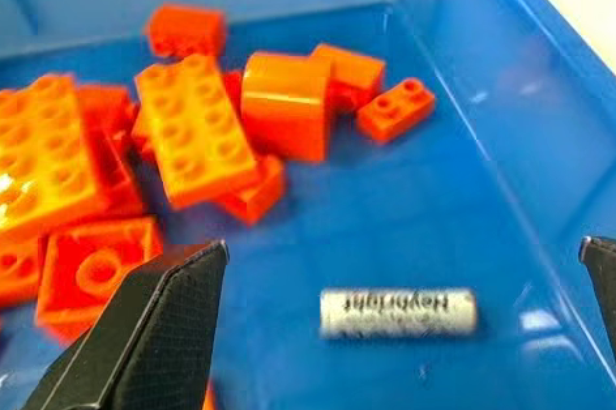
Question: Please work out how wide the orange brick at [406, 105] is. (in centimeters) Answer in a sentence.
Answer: I'd say 1.7 cm.

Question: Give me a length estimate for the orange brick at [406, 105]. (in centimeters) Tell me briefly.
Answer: 3.3 cm.

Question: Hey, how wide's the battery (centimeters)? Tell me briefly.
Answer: Probably around 1.4 cm.

